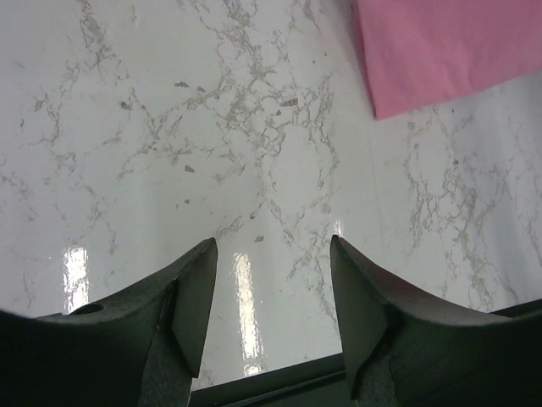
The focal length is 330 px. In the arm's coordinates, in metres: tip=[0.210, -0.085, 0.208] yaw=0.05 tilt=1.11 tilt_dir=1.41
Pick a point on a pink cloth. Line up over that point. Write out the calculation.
Pink cloth: pixel (432, 51)
Spot straight below the gripper: (196, 257)
Offset right in the picture ≈ 0.269 m
Offset up in the picture ≈ 0.258 m
Picture right, in the arm's axes = (cos(yaw), sin(yaw)) = (cos(0.05), sin(0.05)) = (0.999, 0.050)
Picture up, in the arm's axes = (-sin(yaw), cos(yaw)) = (-0.050, 0.999)
Move = offset right · picture right + offset up · picture up = 0.269 · (0.999, 0.050) + 0.258 · (-0.050, 0.999) = (0.256, 0.271) m
Target = tip + move = (0.210, -0.085) + (0.256, 0.271) = (0.466, 0.186) m
Length of the move = √(0.256² + 0.271²) = 0.373 m
Lined up already (within 0.02 m)? 0.373 ≥ 0.02, so no
